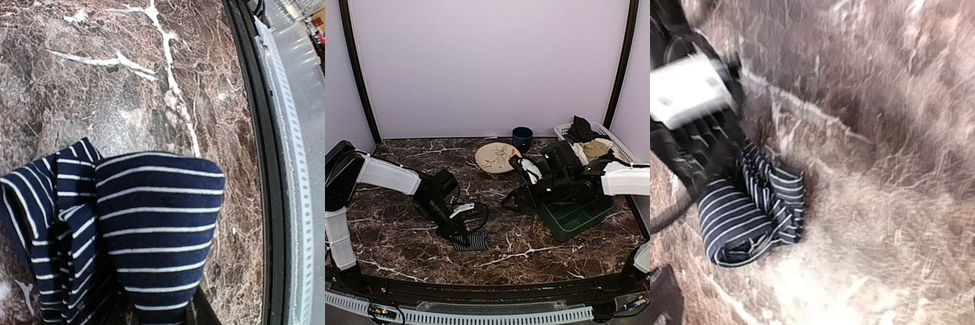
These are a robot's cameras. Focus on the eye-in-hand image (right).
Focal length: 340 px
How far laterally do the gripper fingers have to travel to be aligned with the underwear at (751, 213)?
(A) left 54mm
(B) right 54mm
A
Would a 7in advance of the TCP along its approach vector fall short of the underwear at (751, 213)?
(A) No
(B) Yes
A
